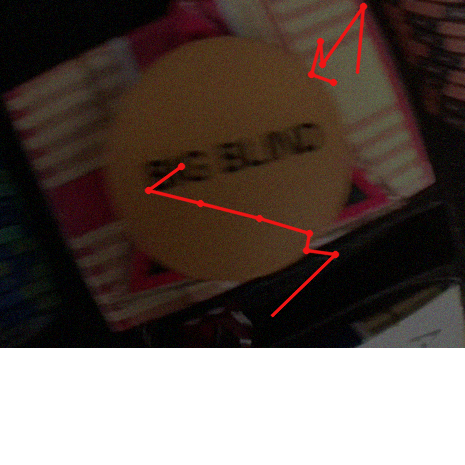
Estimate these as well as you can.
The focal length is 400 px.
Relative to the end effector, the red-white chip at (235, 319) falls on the right.
